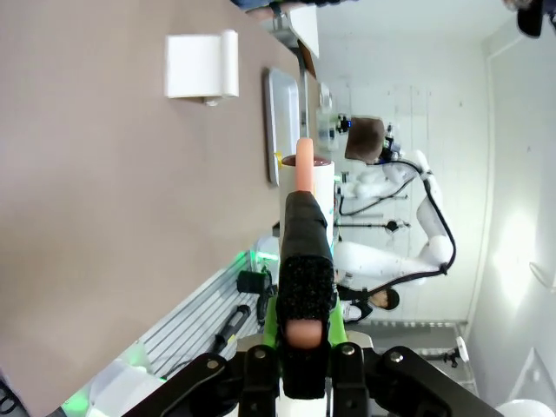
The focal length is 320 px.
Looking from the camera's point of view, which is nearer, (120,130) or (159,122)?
(120,130)

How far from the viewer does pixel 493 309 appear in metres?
2.838

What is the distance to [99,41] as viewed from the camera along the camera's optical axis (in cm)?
30.0

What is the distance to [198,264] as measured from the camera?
555mm

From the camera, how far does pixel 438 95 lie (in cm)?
321.6

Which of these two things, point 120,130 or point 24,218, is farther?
point 120,130

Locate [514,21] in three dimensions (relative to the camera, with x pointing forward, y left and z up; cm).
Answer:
(195.7, -223.6, 181.6)

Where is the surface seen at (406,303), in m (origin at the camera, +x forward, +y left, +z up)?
(3.874, -1.707, -1.207)

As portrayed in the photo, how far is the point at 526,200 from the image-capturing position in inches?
89.19

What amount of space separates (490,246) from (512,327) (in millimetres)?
1138

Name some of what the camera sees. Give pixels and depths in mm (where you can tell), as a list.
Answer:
- slim pink-orange stick (305,166): 189 mm
- table (104,217): 345 mm
- white cylinder (322,187)

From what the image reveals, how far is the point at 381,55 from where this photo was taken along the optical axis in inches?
131.30

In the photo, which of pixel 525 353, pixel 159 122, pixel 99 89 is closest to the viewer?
pixel 99 89

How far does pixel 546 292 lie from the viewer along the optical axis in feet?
5.833

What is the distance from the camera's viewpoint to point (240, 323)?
99.4cm

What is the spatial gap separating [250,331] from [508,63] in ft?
10.943

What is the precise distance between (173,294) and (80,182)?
0.817ft

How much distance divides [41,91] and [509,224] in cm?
355.2
